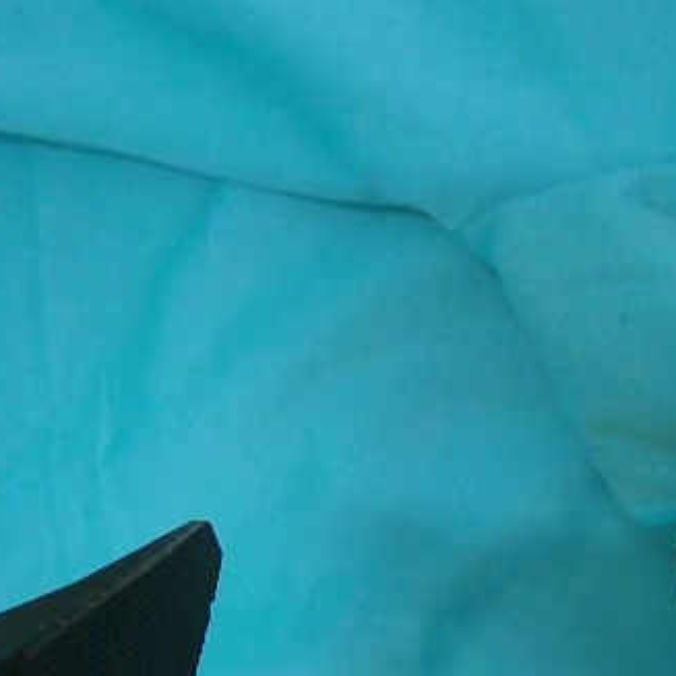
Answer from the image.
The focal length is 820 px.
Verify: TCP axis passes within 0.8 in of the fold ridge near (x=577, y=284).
no

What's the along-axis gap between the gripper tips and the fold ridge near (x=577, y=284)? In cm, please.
4 cm

